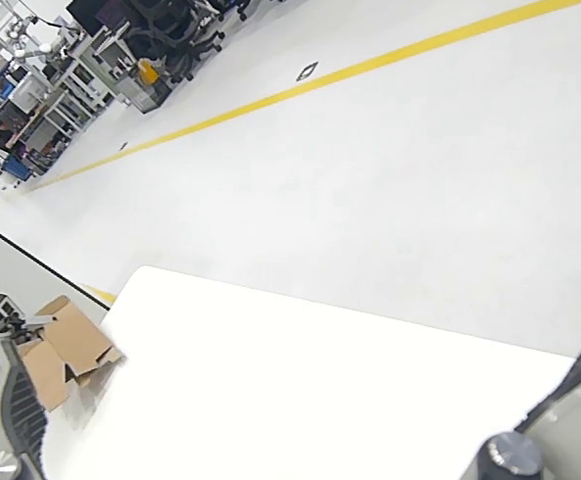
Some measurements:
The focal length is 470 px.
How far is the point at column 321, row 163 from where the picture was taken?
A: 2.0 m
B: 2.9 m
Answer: A
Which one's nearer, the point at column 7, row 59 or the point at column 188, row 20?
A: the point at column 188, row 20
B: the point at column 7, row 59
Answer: A
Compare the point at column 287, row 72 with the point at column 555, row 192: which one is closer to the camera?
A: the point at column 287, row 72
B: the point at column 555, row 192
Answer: B
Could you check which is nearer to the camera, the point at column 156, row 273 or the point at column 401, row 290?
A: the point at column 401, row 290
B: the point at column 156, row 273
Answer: B
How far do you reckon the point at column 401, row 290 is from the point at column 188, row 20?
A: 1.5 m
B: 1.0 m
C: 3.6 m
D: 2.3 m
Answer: C
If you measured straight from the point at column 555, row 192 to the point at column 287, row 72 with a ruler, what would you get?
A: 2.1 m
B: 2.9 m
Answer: A
